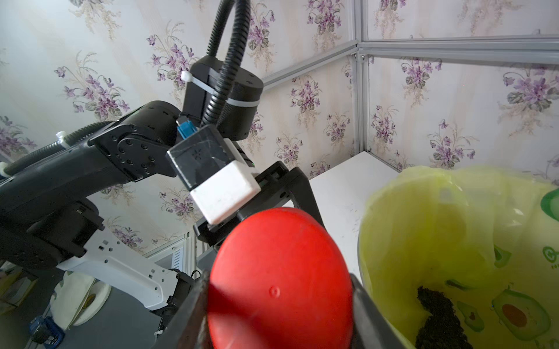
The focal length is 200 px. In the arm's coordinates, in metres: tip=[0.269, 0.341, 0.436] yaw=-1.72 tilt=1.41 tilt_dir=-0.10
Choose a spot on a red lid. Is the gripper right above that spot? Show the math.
Red lid: pixel (280, 293)
Spot straight below the gripper: (282, 285)
Error right in the picture ≈ 0.003 m
Error up in the picture ≈ -0.012 m
Picture right, in the arm's axes = (cos(yaw), sin(yaw)) = (cos(-1.72), sin(-1.72)) = (-0.149, -0.989)
Picture up, in the arm's axes = (-sin(yaw), cos(yaw)) = (0.989, -0.149)
Move = error right × picture right + error up × picture up = 0.003 × (-0.149, -0.989) + (-0.012) × (0.989, -0.149) = (-0.012, -0.001) m
Goal = tip + move = (0.269, 0.341) + (-0.012, -0.001) = (0.257, 0.340) m
Distance to move = √((-0.012)² + (-0.001)²) = 0.012 m
Lined up (within 0.02 m)? 0.012 < 0.02, so yes
